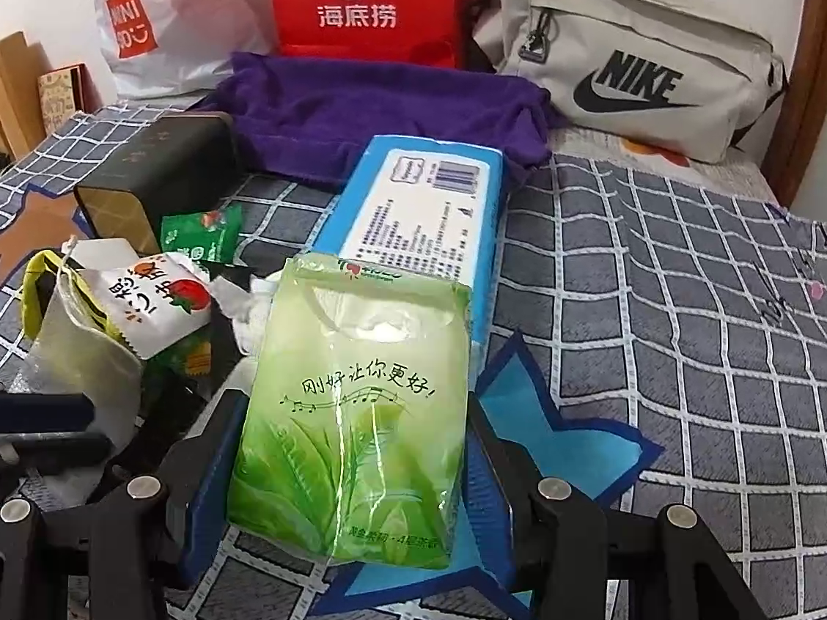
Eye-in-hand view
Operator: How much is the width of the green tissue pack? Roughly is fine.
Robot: 51 millimeters
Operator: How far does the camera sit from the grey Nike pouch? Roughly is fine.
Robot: 345 millimeters
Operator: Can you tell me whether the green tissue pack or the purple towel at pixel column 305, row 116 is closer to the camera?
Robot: the green tissue pack
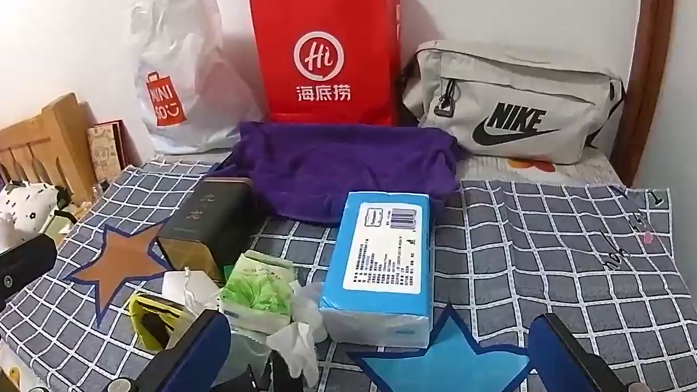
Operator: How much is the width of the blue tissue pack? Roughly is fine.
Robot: 88 millimeters
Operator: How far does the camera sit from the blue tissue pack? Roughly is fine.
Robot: 278 millimeters
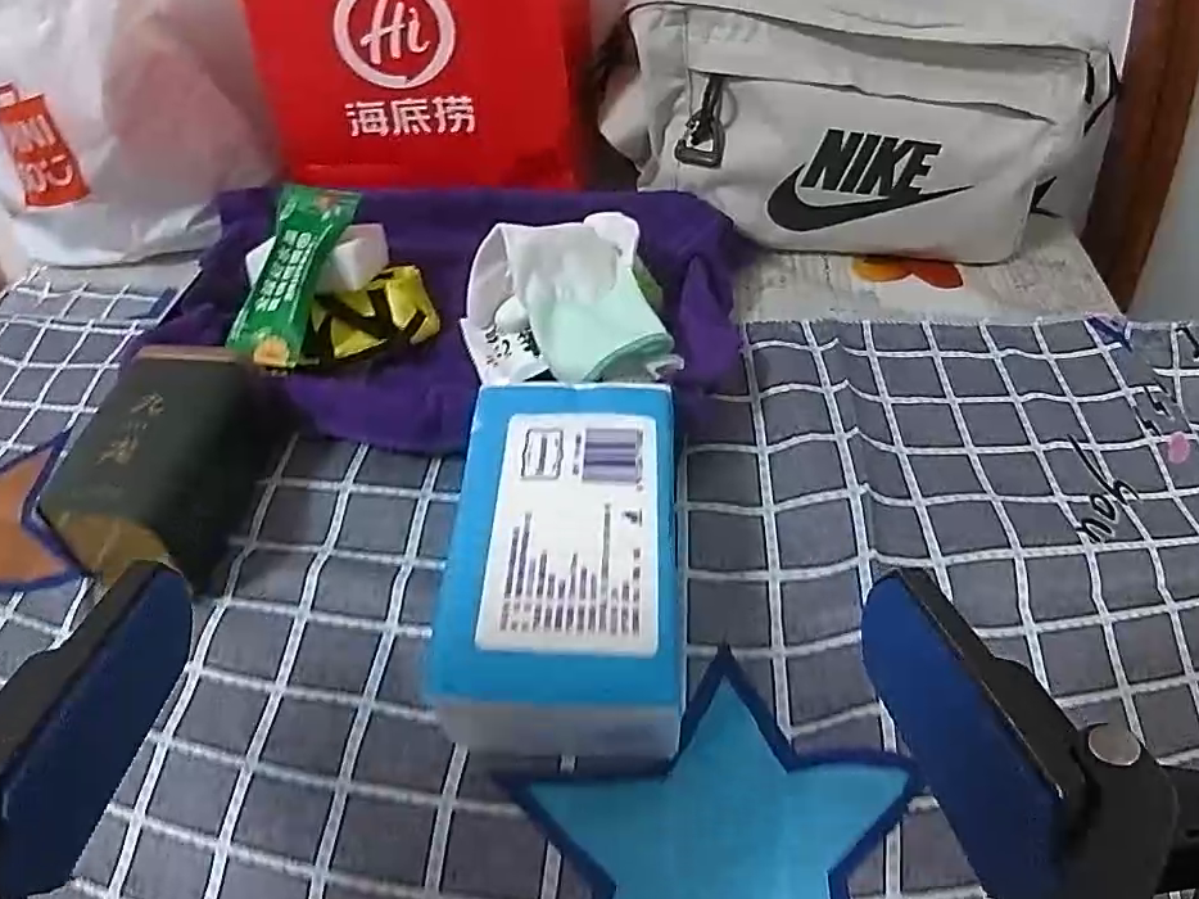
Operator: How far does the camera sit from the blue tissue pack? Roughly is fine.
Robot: 270 millimeters
